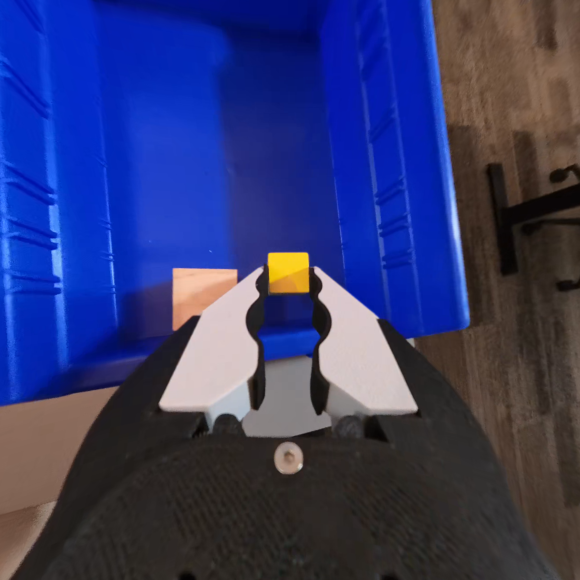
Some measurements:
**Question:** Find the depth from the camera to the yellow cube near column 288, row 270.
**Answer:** The depth is 13.7cm.

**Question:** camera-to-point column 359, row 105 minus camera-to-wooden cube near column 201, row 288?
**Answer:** 3.2cm behind.

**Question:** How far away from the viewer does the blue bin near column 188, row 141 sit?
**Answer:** The camera is 19.3cm from the blue bin near column 188, row 141.

